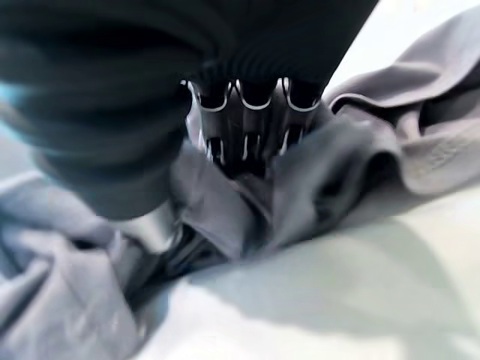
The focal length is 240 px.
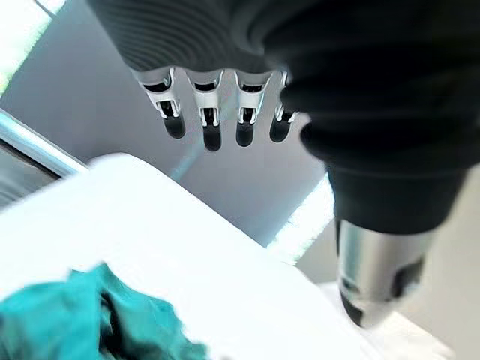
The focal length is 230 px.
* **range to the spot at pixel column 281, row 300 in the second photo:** 55.4 cm.
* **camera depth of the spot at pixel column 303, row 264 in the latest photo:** 115.6 cm.
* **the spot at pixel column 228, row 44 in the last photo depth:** 7.6 cm.
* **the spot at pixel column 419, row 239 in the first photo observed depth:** 8.9 cm.
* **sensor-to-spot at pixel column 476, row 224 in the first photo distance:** 8.5 cm.
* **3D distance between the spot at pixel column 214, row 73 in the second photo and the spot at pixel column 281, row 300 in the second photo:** 53.9 cm.
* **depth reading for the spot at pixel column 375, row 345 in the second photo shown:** 74.7 cm.
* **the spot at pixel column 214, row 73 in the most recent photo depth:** 13.3 cm.
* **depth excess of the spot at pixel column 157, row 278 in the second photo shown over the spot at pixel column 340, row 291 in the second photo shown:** 22.3 cm.
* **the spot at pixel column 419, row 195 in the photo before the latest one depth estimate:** 10.1 cm.
